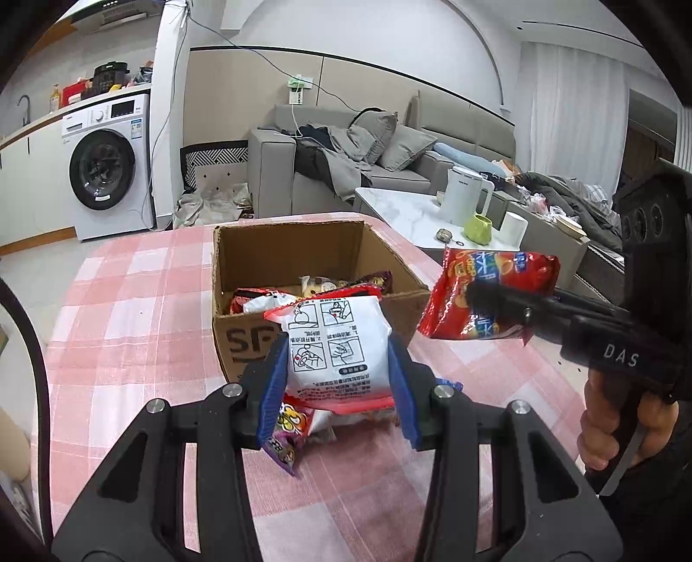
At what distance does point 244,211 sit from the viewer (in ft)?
6.28

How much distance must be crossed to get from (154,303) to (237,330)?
9.56 inches

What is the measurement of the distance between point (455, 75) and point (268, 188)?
2.82 m

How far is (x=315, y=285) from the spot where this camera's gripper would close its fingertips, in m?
0.24

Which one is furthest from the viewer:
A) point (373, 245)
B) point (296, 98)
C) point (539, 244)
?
point (296, 98)

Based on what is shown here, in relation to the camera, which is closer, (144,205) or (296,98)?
(144,205)

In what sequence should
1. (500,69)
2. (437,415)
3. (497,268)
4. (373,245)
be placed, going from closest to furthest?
(437,415), (497,268), (373,245), (500,69)

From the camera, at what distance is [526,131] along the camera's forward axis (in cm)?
280.8

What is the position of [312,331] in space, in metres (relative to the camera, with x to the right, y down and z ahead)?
(-0.012, 0.028, 0.122)

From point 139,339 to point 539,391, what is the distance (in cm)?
60.2

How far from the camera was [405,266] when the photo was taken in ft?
1.02

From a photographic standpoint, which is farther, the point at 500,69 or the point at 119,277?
the point at 500,69

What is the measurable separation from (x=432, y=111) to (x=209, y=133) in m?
2.35

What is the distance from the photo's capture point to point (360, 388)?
0.11m

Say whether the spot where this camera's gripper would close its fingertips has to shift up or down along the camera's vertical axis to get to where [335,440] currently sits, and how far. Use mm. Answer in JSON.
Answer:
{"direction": "down", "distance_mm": 140}

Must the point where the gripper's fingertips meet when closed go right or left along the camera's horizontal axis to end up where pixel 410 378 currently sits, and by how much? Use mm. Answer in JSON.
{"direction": "right", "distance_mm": 26}

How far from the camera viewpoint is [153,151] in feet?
4.29

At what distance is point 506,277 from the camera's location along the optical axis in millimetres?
136

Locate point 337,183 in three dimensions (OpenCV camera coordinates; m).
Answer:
(-0.008, -0.558, 1.638)

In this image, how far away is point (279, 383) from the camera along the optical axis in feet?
0.30

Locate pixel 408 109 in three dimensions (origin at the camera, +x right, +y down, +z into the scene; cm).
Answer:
(77.0, -180.7, 250.0)

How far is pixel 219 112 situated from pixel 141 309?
2284 millimetres

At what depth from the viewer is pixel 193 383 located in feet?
0.85

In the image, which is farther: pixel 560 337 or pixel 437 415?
pixel 560 337

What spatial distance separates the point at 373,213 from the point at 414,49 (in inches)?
99.58

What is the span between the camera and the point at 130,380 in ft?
0.76

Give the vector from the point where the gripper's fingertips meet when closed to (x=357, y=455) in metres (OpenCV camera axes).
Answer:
(0.019, 0.152, 0.093)
